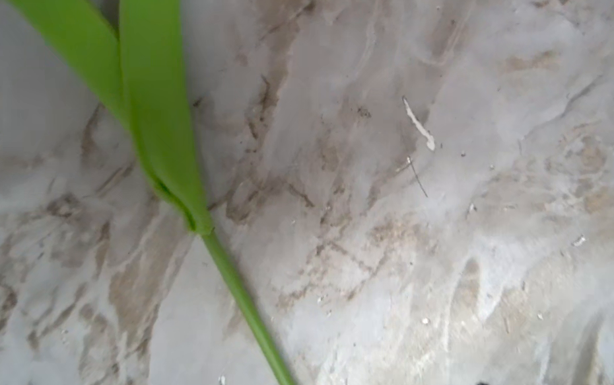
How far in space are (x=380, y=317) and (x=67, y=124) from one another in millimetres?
125

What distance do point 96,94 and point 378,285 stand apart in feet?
0.369

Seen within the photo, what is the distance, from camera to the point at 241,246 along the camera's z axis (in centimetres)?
15.7

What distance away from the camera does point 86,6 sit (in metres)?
0.137

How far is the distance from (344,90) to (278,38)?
0.027 metres

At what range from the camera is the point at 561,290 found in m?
0.158

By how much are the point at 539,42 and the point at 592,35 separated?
0.057 ft

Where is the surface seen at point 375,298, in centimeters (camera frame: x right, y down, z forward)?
(2.5, 3.5, 16.0)

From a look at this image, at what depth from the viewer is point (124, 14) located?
0.133m

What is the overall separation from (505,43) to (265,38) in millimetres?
79

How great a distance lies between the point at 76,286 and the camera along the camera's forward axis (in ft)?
0.528

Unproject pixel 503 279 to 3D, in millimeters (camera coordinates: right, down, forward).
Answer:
(69, 28, 158)

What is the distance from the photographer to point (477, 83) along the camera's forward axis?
0.146 m

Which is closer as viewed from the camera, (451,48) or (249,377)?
(451,48)

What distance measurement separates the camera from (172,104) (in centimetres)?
14.2

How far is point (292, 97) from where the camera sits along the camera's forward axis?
147 mm

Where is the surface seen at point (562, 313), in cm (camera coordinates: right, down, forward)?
(9.1, 4.0, 16.0)

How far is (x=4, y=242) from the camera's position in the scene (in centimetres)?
15.8

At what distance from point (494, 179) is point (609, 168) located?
0.039 metres
